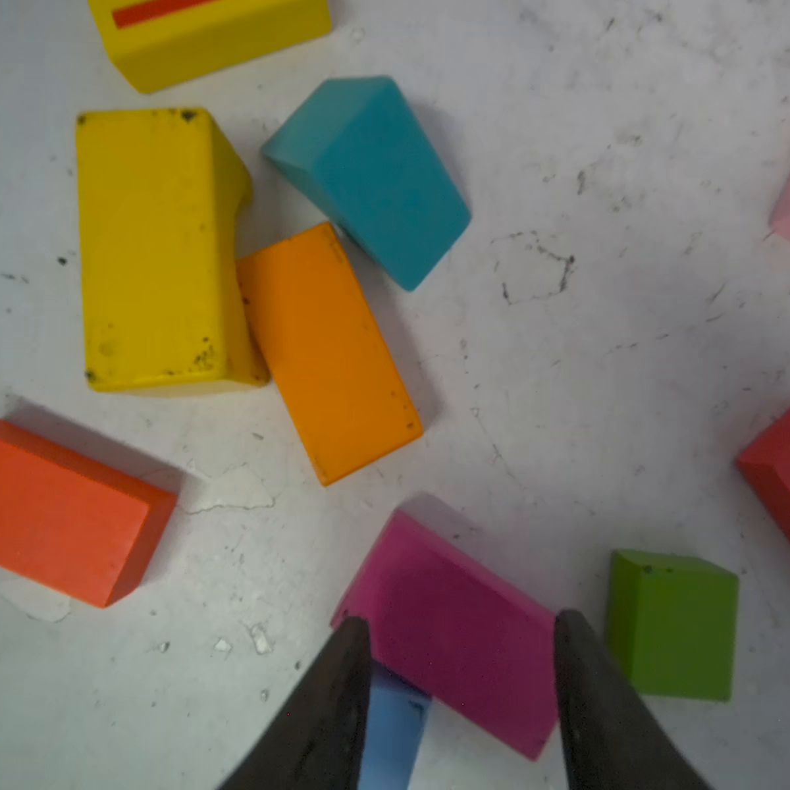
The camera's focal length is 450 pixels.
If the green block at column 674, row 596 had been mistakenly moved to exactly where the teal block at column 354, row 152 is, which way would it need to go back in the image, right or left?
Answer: Right
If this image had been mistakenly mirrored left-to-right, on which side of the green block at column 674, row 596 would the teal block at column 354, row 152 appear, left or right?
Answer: Right
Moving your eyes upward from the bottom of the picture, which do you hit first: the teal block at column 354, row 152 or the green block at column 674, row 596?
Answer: The green block
